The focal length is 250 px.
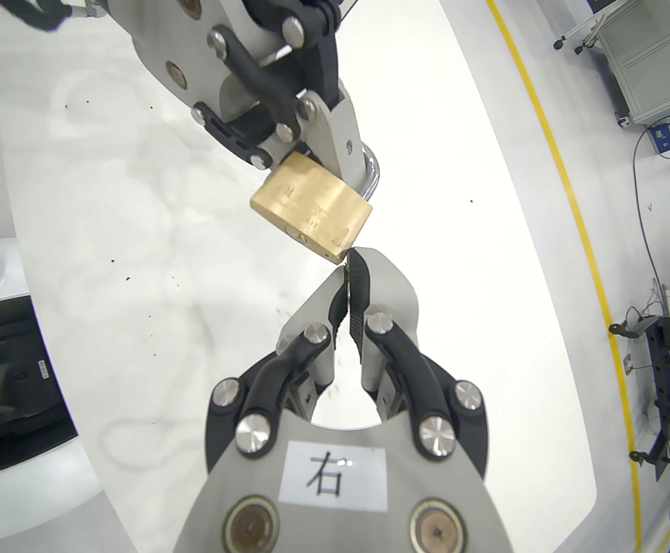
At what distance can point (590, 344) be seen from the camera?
56.89 inches

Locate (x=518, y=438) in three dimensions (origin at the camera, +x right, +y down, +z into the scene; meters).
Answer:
(0.249, 0.246, 0.325)

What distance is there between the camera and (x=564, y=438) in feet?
1.151

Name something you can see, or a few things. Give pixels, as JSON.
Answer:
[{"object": "brass padlock", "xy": [311, 210]}]

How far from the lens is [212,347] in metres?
0.240

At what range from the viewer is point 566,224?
1.521 metres

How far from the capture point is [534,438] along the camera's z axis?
1.093ft

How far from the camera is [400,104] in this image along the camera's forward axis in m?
0.335

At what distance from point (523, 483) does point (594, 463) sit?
1910 millimetres

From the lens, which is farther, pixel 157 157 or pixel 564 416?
pixel 564 416

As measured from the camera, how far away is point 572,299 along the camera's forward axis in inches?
57.07

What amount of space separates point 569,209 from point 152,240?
7.093 ft

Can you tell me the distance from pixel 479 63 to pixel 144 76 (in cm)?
195.3

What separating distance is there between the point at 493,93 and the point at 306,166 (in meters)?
1.950

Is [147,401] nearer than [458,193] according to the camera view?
Yes

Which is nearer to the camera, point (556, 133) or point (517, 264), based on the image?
point (517, 264)

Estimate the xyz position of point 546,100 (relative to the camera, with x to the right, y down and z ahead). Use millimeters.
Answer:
(1451, -1143, 1643)

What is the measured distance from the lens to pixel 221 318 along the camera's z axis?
245 mm
